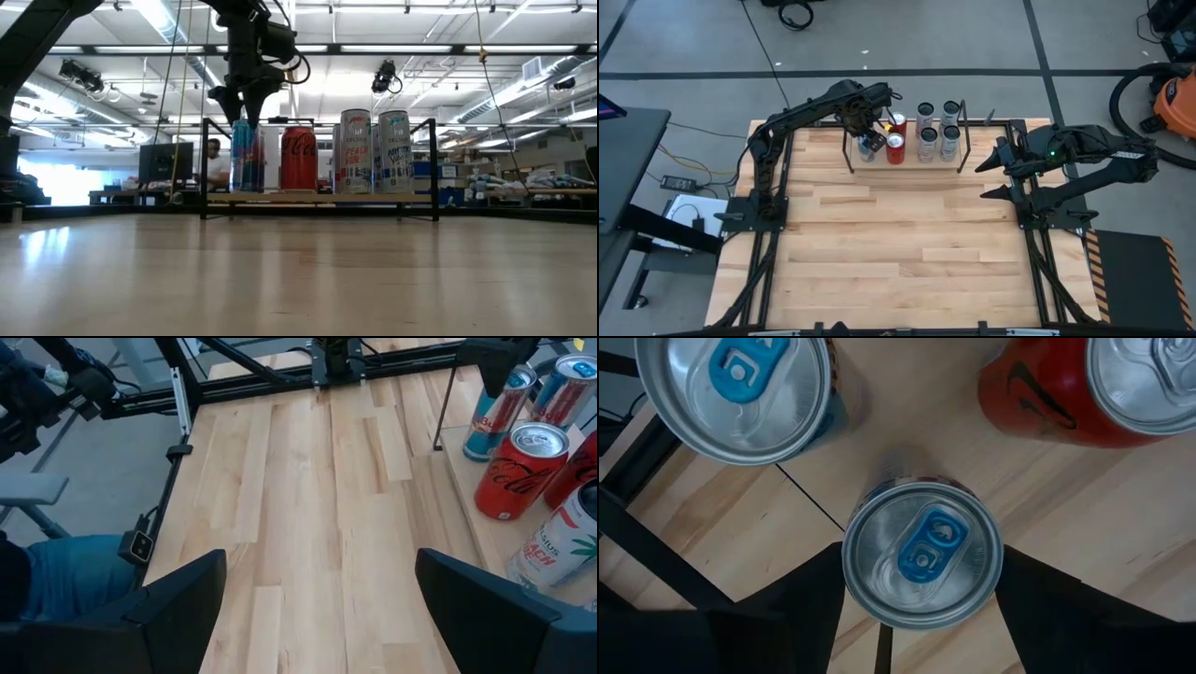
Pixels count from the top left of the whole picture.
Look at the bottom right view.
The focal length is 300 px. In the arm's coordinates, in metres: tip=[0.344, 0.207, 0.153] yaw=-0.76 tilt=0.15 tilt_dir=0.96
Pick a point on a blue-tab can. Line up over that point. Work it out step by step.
Blue-tab can: at (922, 559)
Where the gripper would land: (927, 562)
Error right in the image: about -0.003 m
Error up in the image: about 0.006 m
Image right, in the arm's axes = (cos(yaw), sin(yaw)) = (cos(-0.76), sin(-0.76)) = (0.725, -0.689)
Image up, in the arm's axes = (-sin(yaw), cos(yaw)) = (0.689, 0.725)
Move = error right * image right + error up * image up = -0.003 * (0.725, -0.689) + 0.006 * (0.689, 0.725) = (0.002, 0.006) m
Goal = tip + move = (0.344, 0.207) + (0.002, 0.006) = (0.346, 0.213) m
Length of the move = sqrt(0.002^2 + 0.006^2) = 0.006 m
Lined up before the move (within 0.02 m)? 0.006 < 0.02, so yes
